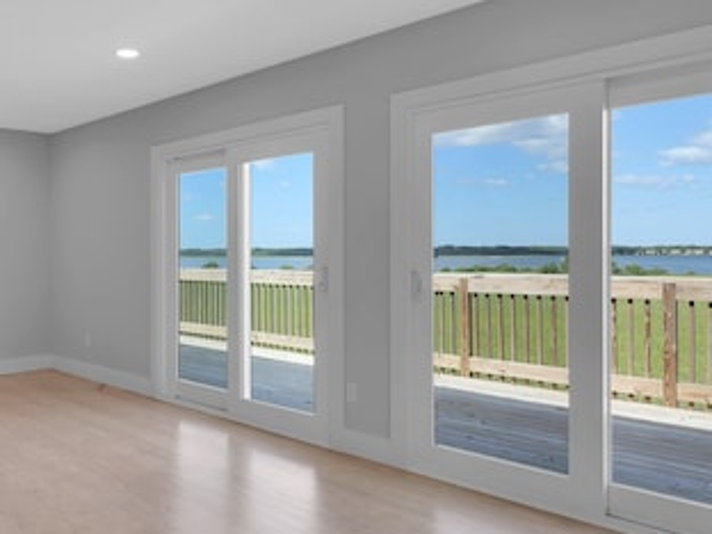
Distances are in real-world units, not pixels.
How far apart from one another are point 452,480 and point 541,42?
2212 millimetres

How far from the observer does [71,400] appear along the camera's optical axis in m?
4.91

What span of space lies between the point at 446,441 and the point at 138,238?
308cm

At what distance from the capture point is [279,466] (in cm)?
365

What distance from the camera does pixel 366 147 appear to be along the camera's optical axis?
3.87m

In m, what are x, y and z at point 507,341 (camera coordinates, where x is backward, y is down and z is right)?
(-3.73, 0.40, 0.78)

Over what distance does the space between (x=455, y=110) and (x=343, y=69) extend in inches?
31.9

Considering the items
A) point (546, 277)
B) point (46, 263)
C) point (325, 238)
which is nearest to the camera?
point (546, 277)

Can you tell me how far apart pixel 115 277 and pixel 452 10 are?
11.8 ft

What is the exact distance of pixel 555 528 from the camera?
10.1 ft

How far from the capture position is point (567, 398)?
10.9 ft

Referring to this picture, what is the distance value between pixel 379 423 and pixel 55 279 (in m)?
4.04

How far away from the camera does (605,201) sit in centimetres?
313

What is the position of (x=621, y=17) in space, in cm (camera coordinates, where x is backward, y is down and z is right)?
(-306, -107, 109)

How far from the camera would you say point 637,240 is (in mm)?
3179

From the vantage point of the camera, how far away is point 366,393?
12.7ft

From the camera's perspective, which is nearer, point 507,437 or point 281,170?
point 507,437

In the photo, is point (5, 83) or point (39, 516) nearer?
point (39, 516)

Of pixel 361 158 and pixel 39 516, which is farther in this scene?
pixel 361 158

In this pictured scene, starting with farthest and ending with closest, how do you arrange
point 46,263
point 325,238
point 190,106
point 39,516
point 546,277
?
1. point 46,263
2. point 190,106
3. point 325,238
4. point 546,277
5. point 39,516

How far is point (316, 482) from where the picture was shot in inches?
135

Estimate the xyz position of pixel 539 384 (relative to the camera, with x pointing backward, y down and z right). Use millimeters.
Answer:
(-3582, 605, 898)

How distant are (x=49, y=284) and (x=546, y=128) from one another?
5.03 metres
